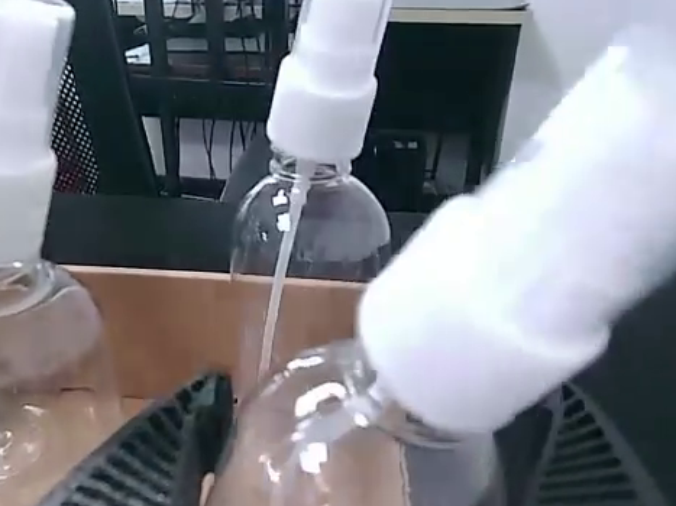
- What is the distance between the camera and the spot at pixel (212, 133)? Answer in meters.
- About 1.914 m.
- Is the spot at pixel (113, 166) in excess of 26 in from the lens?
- No.
